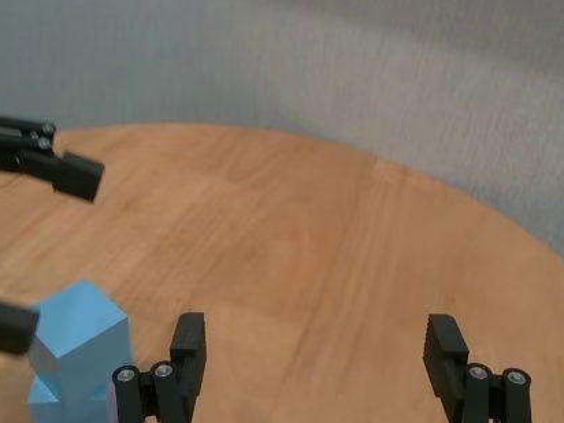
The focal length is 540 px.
How wide is the blue block near x=81, y=344 from the gripper's point of view?
Maybe 4.0 cm.
Say the depth of the blue block near x=81, y=344.
19.4 cm or so.
